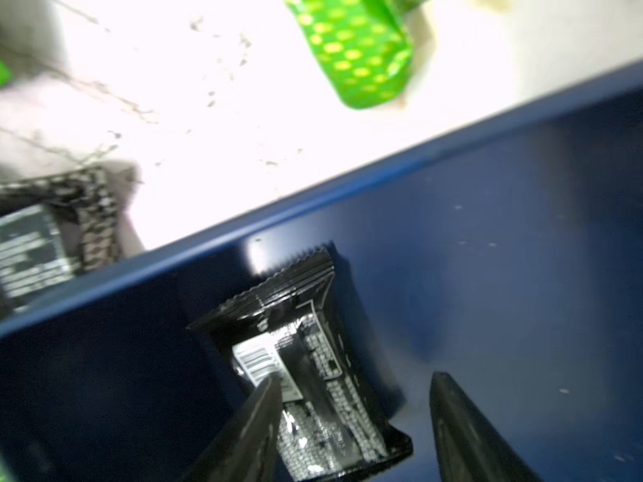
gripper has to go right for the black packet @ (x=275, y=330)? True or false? False.
